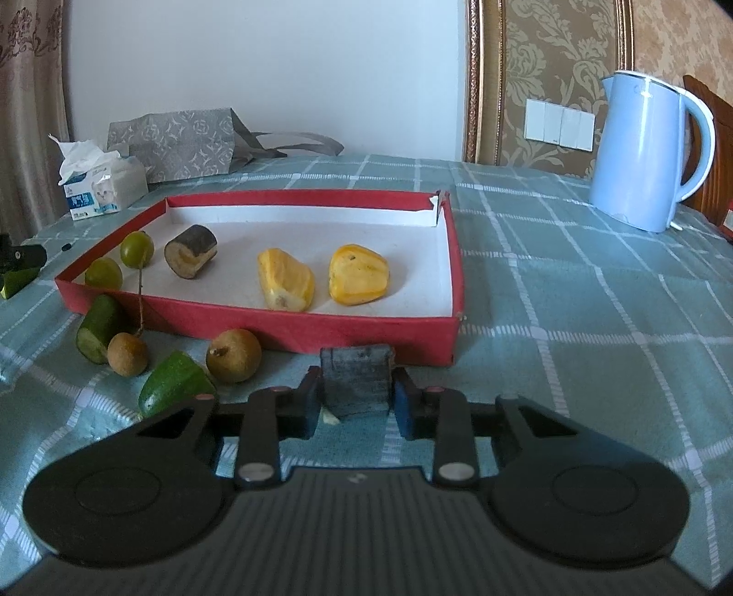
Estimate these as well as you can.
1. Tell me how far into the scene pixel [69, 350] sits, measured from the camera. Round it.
approximately 0.18 m
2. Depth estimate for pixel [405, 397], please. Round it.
approximately 0.10 m
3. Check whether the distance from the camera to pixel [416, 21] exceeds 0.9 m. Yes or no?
no
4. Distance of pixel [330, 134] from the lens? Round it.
approximately 0.74 m
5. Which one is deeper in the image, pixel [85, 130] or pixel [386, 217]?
pixel [85, 130]
